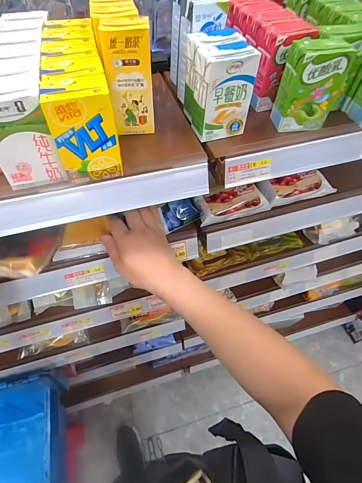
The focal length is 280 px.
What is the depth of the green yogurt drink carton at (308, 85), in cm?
38.0
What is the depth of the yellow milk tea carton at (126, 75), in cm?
36.0
